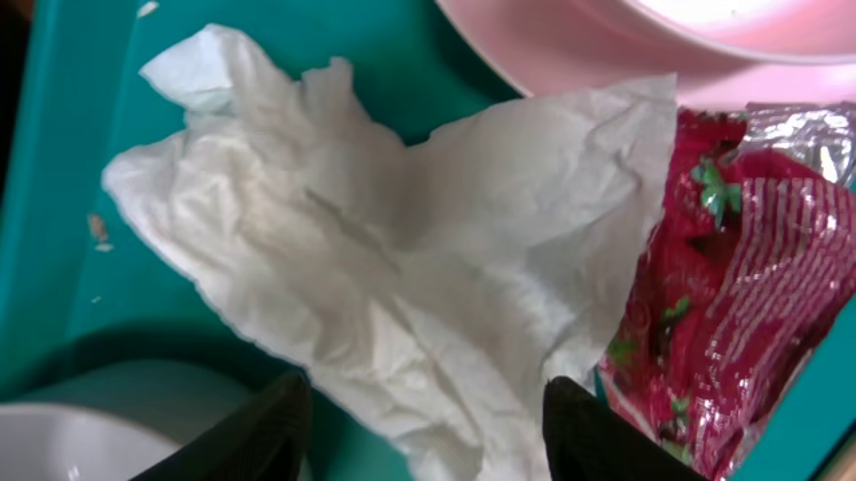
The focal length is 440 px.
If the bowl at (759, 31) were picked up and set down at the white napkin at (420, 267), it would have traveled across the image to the left.
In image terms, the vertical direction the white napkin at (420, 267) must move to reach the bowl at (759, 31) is up.
